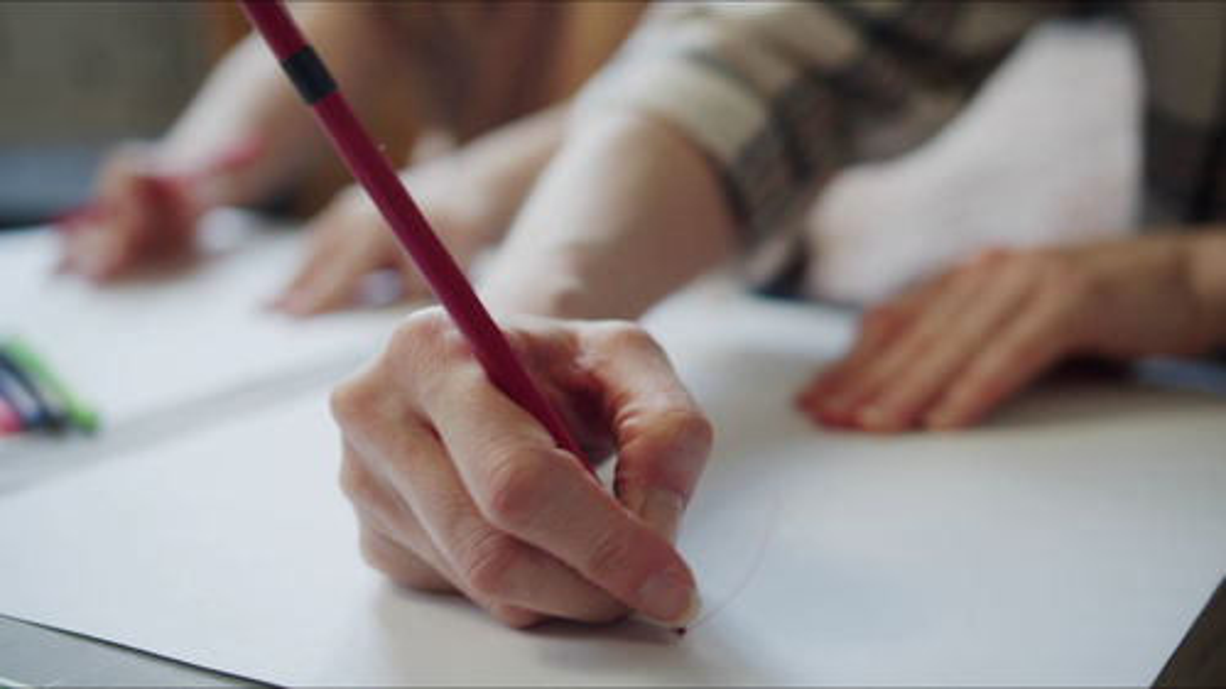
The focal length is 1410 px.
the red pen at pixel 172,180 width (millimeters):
9
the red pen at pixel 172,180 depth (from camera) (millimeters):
676
